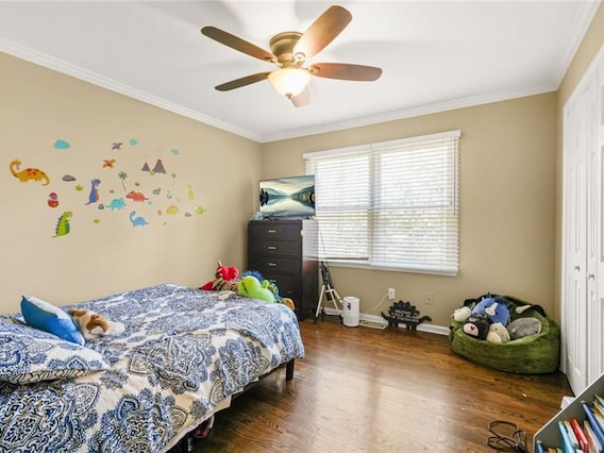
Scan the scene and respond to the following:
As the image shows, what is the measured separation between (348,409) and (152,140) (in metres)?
3.10

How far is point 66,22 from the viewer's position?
6.56 feet

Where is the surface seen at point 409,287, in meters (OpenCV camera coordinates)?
(1.29, 0.74, 3.79)

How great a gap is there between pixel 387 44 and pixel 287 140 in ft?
8.09

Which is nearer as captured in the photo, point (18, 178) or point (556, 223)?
point (18, 178)

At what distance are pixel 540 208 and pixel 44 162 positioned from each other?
4.49 m

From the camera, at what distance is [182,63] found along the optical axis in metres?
2.54

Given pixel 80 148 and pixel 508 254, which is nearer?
pixel 80 148

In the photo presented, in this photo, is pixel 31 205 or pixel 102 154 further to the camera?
pixel 102 154

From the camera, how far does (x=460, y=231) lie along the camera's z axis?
3522 millimetres

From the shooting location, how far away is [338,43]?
2.30 meters

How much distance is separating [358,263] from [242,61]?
2.71 metres

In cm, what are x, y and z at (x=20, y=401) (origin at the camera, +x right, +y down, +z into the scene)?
(-102, 63, 107)

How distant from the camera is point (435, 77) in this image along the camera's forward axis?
2.90m

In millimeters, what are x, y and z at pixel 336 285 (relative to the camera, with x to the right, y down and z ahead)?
(464, 811, 4269)

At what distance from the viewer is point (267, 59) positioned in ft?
6.54

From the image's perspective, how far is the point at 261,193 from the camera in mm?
4430

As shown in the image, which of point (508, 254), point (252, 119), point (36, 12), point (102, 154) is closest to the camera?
point (36, 12)

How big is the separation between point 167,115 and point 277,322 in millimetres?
2616

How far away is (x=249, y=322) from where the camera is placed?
2042 millimetres

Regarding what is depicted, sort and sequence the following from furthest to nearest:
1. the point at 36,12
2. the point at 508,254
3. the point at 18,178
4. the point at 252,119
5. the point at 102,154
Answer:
the point at 252,119
the point at 508,254
the point at 102,154
the point at 18,178
the point at 36,12

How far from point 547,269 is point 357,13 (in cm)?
293

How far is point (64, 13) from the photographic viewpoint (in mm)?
1910
